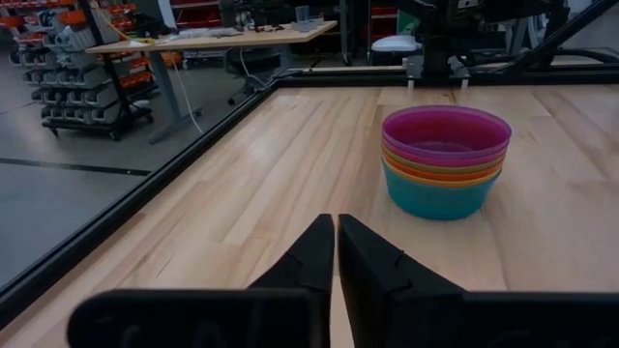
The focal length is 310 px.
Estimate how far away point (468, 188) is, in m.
0.283
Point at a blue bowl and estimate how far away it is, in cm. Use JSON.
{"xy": [435, 203], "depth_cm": 30.0}
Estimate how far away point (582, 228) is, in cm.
28.1
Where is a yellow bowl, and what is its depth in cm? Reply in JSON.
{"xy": [422, 167], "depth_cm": 28.3}
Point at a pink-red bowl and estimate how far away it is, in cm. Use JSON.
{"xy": [441, 131], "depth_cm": 36.0}
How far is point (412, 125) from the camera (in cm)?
35.8
